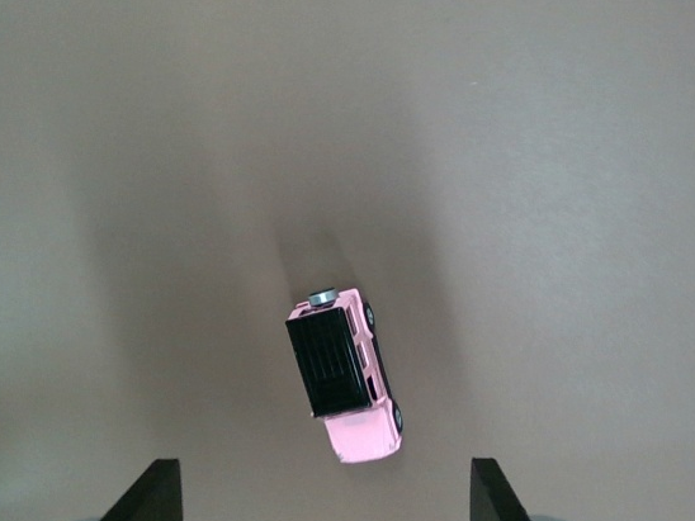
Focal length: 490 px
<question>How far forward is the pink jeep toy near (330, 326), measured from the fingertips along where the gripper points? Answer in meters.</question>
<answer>0.162 meters</answer>
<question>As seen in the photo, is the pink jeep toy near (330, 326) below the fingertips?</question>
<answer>no</answer>
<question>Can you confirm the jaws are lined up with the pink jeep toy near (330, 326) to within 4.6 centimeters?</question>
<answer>yes</answer>
